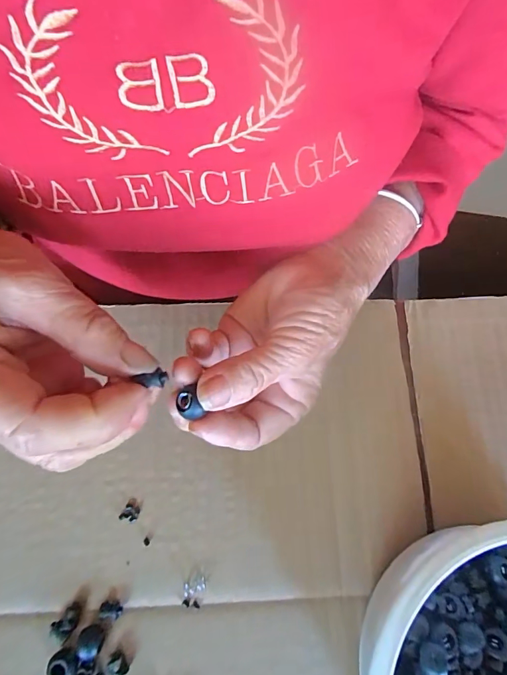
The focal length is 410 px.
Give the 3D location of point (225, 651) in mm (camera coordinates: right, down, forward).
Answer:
(-16, 183, 243)

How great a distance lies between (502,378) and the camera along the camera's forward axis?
0.933ft

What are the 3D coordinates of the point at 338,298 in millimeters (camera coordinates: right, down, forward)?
(46, -21, 217)

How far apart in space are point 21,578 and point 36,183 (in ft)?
0.736

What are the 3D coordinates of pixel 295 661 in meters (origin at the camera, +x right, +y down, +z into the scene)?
(0.025, 0.189, 0.241)

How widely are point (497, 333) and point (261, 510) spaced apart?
210mm

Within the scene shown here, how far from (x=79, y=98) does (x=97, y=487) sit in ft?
0.718

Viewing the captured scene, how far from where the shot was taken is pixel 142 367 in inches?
6.42

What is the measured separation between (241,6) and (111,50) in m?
0.047

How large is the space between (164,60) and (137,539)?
25.4 centimetres

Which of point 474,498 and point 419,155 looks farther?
point 474,498

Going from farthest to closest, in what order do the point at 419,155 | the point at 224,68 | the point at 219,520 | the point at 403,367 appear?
the point at 403,367 > the point at 219,520 > the point at 419,155 > the point at 224,68

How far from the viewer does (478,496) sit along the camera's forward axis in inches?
10.28

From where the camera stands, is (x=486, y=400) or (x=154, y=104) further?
(x=486, y=400)

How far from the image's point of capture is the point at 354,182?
21.8cm

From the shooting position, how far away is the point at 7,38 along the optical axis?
0.137 meters

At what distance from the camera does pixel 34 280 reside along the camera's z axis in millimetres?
157

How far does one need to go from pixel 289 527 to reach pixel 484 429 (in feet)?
0.481

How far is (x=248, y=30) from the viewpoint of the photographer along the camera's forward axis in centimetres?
14.2

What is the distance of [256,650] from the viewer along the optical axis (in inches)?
9.58

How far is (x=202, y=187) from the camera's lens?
0.654ft

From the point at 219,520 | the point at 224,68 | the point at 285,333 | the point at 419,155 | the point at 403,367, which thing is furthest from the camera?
the point at 403,367

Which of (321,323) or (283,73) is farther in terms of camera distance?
(321,323)
